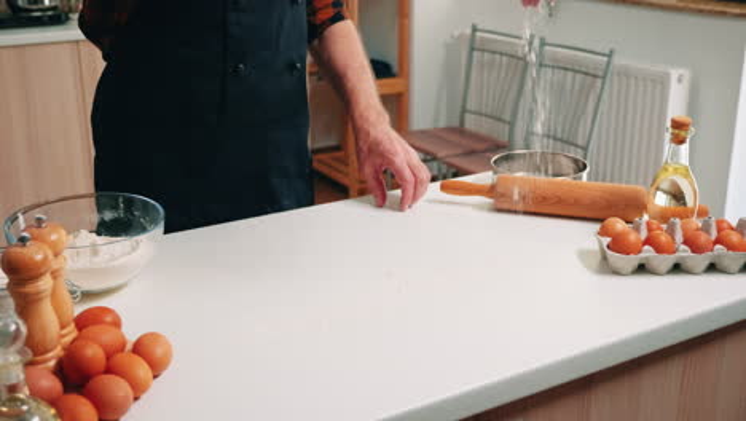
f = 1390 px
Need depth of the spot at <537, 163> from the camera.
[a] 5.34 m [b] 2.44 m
b
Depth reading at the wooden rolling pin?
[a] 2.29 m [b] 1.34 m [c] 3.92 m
a
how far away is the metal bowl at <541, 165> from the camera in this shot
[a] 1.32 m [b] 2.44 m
b
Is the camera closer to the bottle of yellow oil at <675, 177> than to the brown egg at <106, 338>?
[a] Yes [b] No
b
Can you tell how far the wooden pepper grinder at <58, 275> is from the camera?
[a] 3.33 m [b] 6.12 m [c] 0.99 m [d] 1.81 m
d
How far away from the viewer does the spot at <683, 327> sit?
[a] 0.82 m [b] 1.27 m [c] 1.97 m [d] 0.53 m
c
